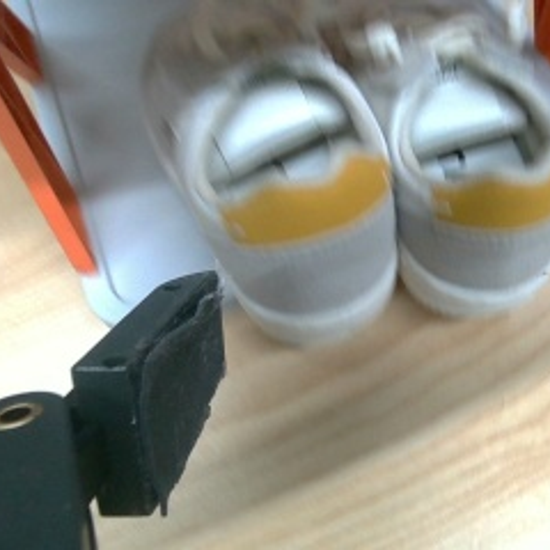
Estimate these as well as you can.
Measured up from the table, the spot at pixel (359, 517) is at 0.0 centimetres.
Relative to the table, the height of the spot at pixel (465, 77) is 6.6 centimetres.
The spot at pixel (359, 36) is 7.0 centimetres above the table.
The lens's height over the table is 18.4 centimetres.
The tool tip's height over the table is 7.9 centimetres.
